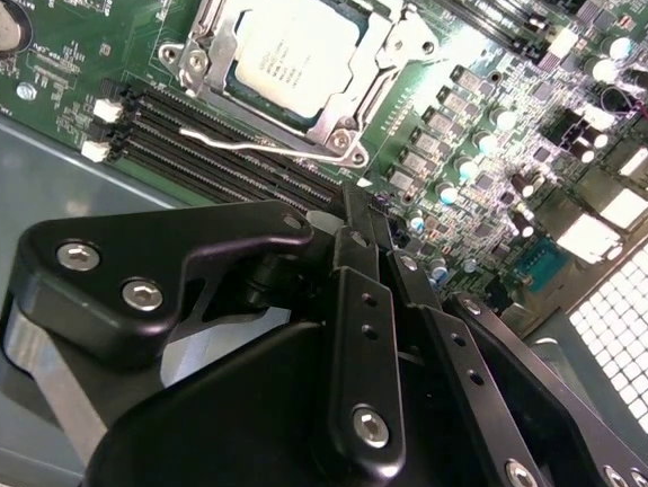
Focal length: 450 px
If you stretched a string from the seated cpu near 295,47 straight to the green board near 65,70, how long would it be? About 10.4 cm.
Which is nearest the camera out of the spot at pixel 521,209 and the seated cpu near 295,47? The seated cpu near 295,47.
Along the viewing direction, how far away is the green board near 65,70? About 19.3 cm.
What is the Euclidean distance between the spot at pixel 91,297 and the cpu cover near 387,53? About 15.6 cm.
Calculate the distance from the spot at pixel 427,88 to the spot at pixel 521,209. About 7.8 cm.
Looking at this photo, what's the depth of the cpu cover near 387,53? About 18.1 cm.
